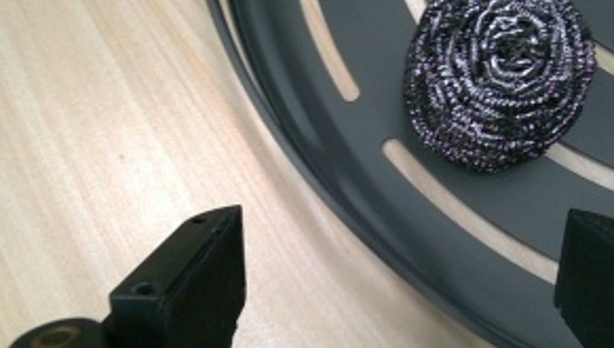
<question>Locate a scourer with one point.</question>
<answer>(499, 68)</answer>
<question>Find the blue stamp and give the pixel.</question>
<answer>not in the image</answer>
